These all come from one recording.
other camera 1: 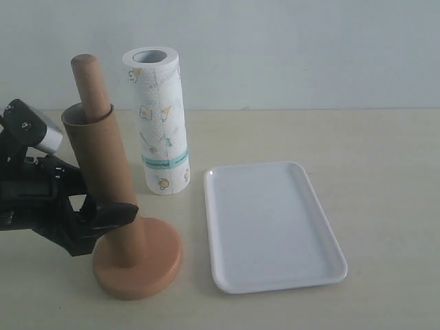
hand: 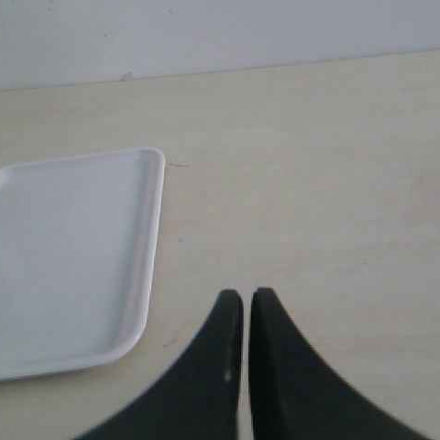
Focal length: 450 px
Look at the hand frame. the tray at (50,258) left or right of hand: Left.
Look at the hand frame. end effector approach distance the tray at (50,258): 9.7 in.
